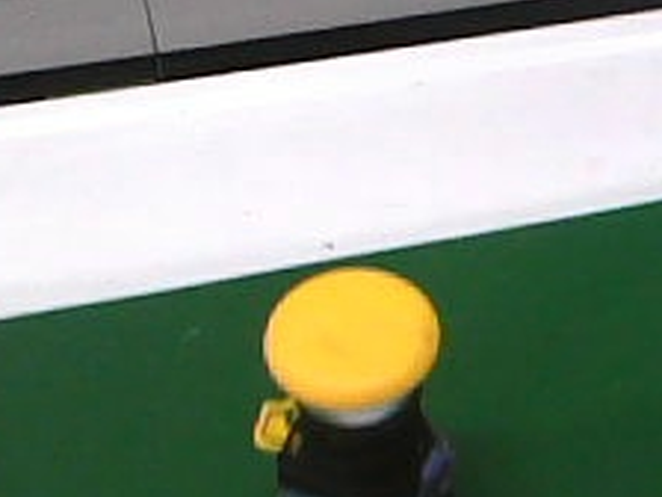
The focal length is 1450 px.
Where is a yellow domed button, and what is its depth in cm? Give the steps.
Location: (350, 344)
Opposite edges: (264, 338), (438, 338)
Size in pixels = 438 - 264 = 174 px
Real size ≈ 3.8 cm
Depth = focal length · real size / size in pixels = 1450 · 3.8 / 174 = 31.7 cm
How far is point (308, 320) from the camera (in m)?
0.32
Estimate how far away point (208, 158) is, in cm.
55.7
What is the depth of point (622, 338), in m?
0.41
